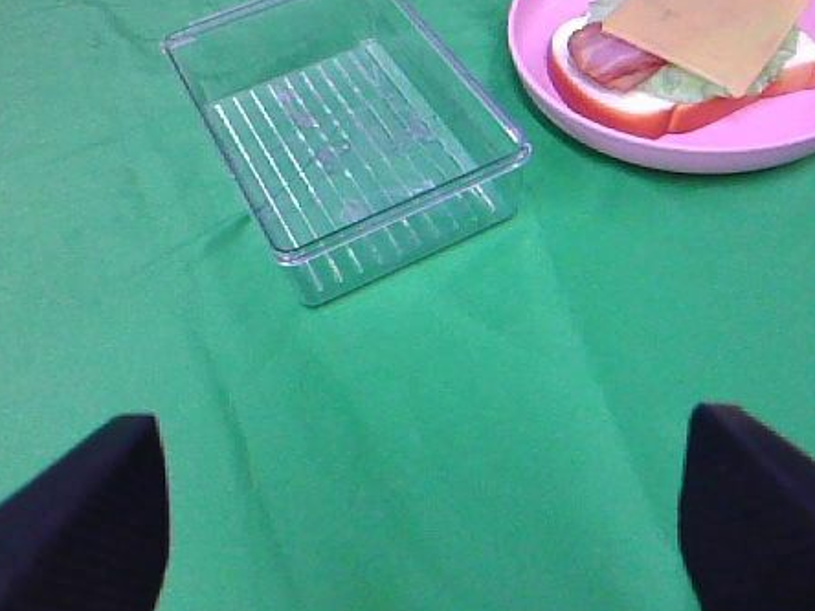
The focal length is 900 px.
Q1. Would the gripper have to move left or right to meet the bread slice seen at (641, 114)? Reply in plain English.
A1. Pretty sure it's right.

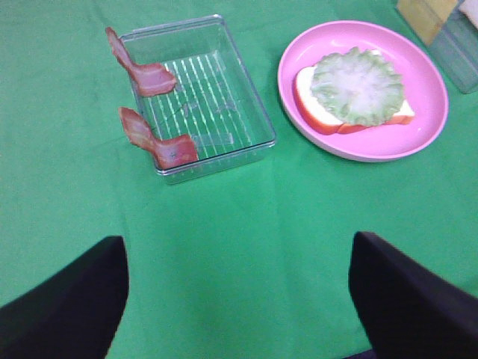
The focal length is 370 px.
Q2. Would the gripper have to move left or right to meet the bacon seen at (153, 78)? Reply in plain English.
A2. Pretty sure it's left.

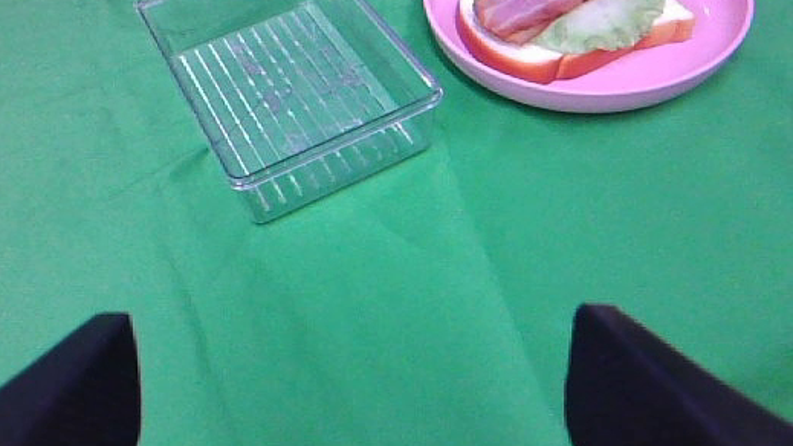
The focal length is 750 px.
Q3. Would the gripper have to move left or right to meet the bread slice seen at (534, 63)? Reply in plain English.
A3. Pretty sure it's right.

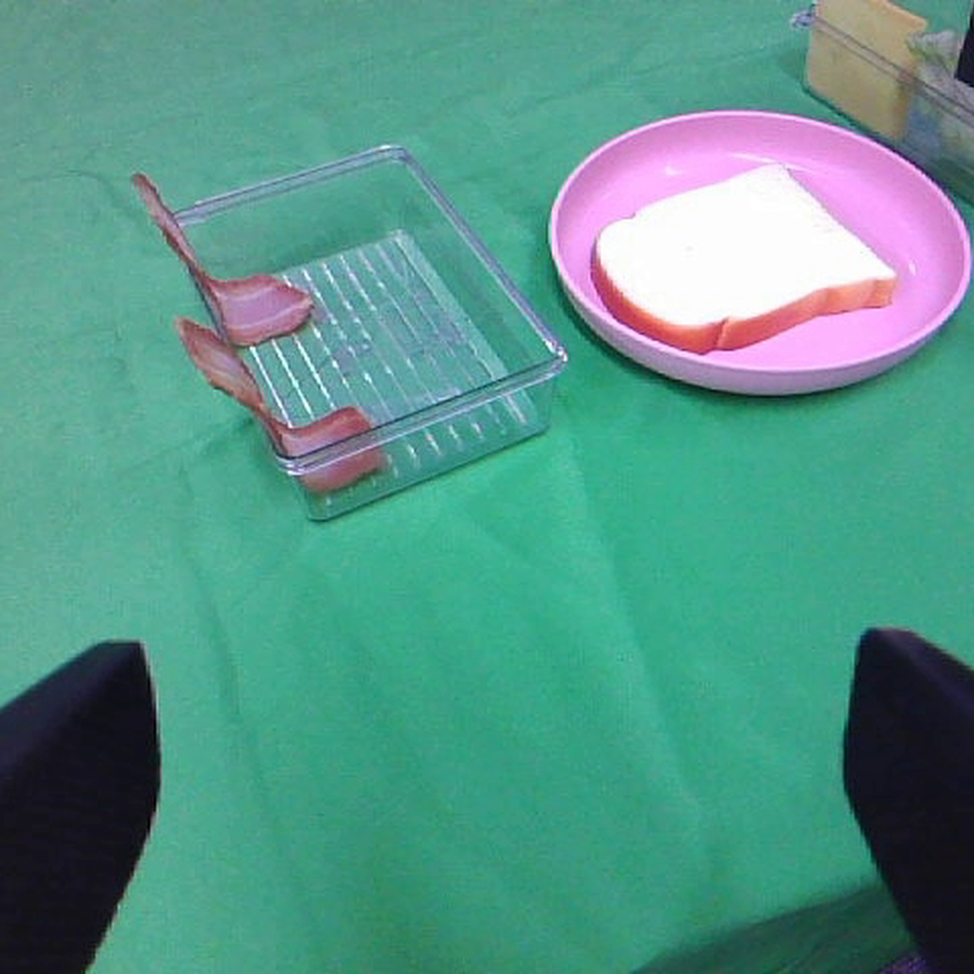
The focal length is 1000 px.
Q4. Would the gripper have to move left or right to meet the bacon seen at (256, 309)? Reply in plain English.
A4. Pretty sure it's left.

